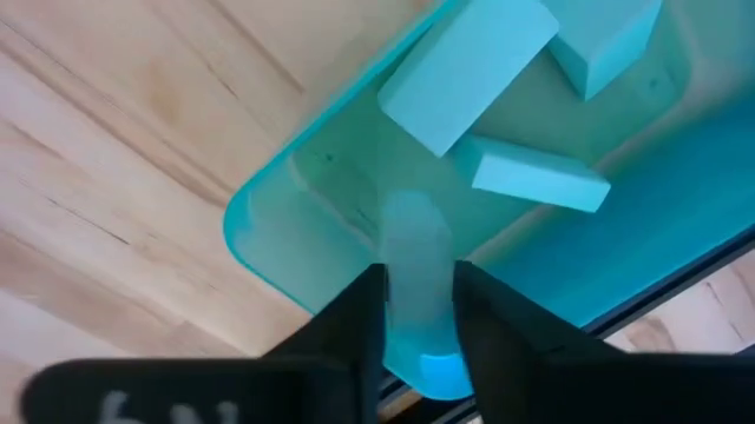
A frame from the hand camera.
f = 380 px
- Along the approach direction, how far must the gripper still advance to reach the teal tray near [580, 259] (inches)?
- 2.6 inches
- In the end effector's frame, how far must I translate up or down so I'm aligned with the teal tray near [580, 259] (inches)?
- down: 1.1 inches
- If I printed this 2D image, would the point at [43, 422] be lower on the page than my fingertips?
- yes
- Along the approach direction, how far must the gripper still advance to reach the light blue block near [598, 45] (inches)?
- 2.3 inches
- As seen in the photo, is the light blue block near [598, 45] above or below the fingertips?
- above
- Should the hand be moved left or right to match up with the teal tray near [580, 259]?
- right
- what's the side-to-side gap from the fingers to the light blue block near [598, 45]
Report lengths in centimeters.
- right: 6.9 centimeters
